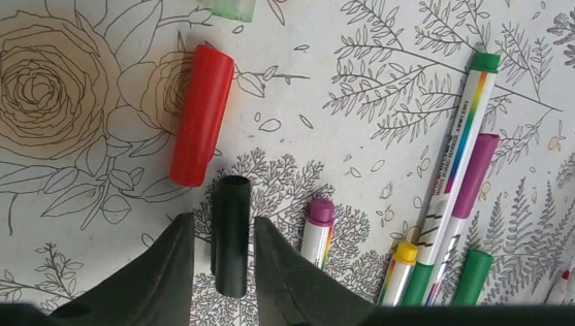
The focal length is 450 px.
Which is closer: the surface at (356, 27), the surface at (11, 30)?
Going with the surface at (11, 30).
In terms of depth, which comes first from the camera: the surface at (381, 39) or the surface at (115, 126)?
The surface at (115, 126), it seems.
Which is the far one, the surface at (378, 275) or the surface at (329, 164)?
My answer is the surface at (378, 275).
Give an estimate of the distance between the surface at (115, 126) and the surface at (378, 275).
Around 15.1 centimeters, point to point.
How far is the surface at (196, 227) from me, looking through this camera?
Close to 15.1 centimeters.
